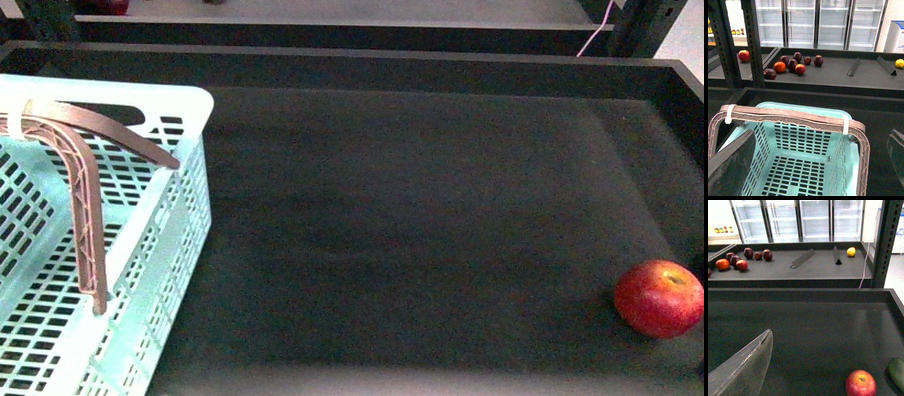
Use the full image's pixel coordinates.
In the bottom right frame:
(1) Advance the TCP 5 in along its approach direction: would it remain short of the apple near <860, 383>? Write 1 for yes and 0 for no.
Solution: 1
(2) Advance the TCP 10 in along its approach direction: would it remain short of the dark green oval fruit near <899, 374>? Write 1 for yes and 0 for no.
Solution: 0
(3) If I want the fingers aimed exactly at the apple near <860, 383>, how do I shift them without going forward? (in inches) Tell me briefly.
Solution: Just 3.1 in to the right and 12.6 in down.
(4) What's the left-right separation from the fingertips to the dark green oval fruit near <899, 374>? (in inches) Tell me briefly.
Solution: Maybe 7.8 in to the right.
